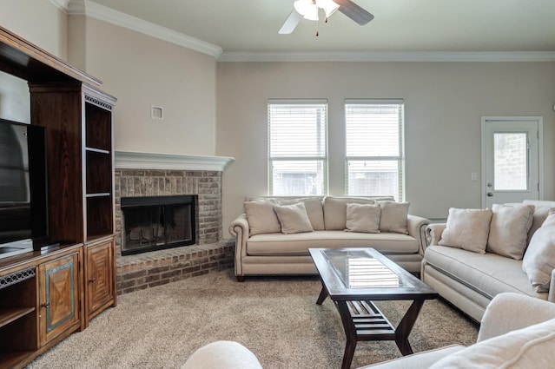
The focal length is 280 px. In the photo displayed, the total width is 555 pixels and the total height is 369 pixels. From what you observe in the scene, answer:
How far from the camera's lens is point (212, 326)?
217 cm

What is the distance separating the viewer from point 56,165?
7.09 ft

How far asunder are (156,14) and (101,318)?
10.3 feet

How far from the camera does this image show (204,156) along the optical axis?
12.0ft

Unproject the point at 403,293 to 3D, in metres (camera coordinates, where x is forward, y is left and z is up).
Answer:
(1.60, -0.73, -0.63)

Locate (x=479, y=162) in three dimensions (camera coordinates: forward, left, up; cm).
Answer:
(414, -300, 32)

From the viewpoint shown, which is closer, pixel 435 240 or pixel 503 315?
pixel 503 315

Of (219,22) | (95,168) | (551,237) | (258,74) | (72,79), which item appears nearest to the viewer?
(551,237)

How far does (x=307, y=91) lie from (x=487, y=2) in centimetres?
221

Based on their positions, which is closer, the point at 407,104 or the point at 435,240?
the point at 435,240

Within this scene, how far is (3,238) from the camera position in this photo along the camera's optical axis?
1746mm

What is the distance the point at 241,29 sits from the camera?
3422 millimetres

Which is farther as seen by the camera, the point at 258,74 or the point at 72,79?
the point at 258,74

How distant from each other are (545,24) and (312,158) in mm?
3247

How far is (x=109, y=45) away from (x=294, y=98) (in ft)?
7.79

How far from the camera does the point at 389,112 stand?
4177 millimetres

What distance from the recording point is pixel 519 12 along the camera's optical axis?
314 cm

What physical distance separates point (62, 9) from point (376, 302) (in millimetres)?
4325

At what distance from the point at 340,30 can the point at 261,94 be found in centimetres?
133

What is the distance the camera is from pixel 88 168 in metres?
2.58

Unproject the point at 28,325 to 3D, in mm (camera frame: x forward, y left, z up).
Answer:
(1766, 1587, -896)

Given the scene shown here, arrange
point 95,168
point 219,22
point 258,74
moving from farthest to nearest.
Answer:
point 258,74, point 219,22, point 95,168

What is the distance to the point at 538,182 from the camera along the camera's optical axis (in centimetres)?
412
